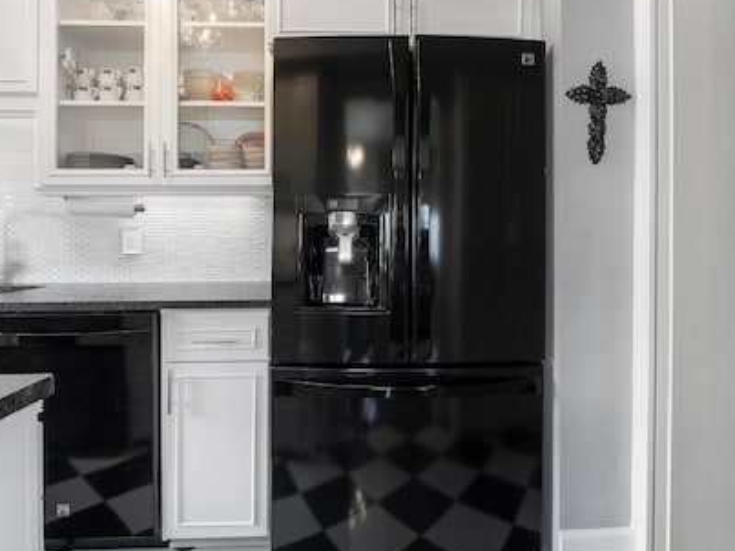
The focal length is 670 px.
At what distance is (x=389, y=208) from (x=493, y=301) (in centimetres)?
46

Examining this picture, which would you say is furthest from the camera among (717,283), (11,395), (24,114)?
(24,114)

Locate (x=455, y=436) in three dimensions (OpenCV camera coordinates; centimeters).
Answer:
(29, 52, 218)

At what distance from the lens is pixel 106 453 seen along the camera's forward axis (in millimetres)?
2338

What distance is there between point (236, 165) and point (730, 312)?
1836 millimetres

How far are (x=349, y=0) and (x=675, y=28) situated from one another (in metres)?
1.08

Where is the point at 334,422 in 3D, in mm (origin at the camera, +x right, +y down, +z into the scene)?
(-104, 473, 2185)

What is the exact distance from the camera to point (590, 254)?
2174 mm

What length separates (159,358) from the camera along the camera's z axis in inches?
92.6

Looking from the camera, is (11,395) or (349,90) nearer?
(11,395)

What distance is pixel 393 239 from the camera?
216 cm

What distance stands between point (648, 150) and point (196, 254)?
187cm

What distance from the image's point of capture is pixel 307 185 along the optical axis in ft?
7.11

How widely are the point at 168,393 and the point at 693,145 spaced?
1.93 metres

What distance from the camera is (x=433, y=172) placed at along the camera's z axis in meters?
2.14

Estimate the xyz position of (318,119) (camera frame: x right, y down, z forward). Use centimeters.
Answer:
(-16, -51, 216)

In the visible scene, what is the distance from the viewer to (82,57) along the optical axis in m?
2.62

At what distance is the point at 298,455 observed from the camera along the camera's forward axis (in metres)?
2.20

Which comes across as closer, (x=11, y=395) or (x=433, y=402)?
(x=11, y=395)

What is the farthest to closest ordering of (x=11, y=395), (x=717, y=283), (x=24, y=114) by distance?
(x=24, y=114)
(x=717, y=283)
(x=11, y=395)

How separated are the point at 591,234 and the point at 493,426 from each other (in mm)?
710

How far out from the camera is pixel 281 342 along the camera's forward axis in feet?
7.24

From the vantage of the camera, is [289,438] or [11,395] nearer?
[11,395]
